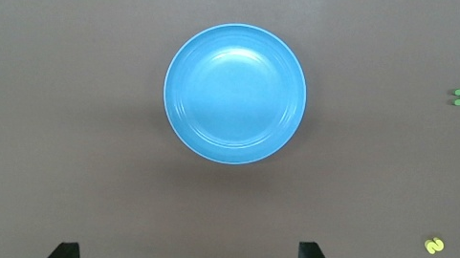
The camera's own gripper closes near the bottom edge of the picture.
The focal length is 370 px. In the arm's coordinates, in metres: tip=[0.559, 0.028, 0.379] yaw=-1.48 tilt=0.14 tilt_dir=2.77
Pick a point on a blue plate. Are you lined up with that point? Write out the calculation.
Blue plate: at (234, 87)
Spot straight below the gripper: (222, 97)
Gap right in the picture ≈ 0.017 m
Gap up in the picture ≈ 0.014 m
Picture right, in the arm's axes = (cos(yaw), sin(yaw)) = (cos(-1.48), sin(-1.48)) = (0.091, -0.996)
Picture up, in the arm's axes = (-sin(yaw), cos(yaw)) = (0.996, 0.091)
Move = gap right × picture right + gap up × picture up = 0.017 × (0.091, -0.996) + 0.014 × (0.996, 0.091) = (0.015, -0.016) m
Target = tip + move = (0.559, 0.028) + (0.015, -0.016) = (0.574, 0.012) m
Distance to move = √(0.015² + (-0.016)²) = 0.022 m
Lined up (within 0.02 m)? 0.022 ≥ 0.02, so no
